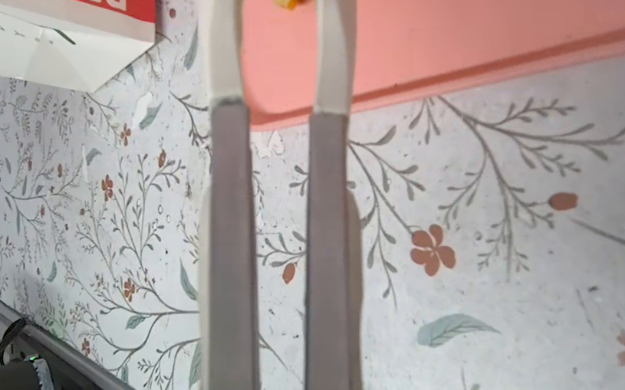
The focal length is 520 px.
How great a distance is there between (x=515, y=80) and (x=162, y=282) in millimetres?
242

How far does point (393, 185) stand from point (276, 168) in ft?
0.226

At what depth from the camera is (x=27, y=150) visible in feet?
1.680

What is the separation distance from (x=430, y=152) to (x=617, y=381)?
0.091m

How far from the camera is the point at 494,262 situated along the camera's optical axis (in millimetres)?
178

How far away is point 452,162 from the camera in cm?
19.0

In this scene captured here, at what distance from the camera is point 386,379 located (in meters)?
0.206

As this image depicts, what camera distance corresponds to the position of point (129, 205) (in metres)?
0.361

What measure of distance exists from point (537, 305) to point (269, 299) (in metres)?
0.130

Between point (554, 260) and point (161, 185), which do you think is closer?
point (554, 260)

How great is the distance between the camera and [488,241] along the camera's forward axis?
0.180 m

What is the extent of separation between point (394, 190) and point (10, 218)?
0.505 metres

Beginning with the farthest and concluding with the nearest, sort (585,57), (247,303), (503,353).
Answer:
(503,353) > (585,57) > (247,303)

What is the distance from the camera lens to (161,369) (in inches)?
12.87

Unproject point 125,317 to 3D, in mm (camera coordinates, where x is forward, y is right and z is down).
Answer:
(361, -136, 84)

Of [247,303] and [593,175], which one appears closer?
[247,303]

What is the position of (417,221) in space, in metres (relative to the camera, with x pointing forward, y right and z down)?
(0.199, 0.040, 0.010)

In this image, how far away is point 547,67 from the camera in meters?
0.154

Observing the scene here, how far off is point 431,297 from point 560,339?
0.046 meters

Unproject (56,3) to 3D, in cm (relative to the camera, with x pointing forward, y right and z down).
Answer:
(28.5, -14.3, -9.9)

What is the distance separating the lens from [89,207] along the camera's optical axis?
0.408m

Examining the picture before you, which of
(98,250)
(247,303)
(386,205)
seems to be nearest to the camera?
(247,303)

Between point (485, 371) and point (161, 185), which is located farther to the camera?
point (161, 185)
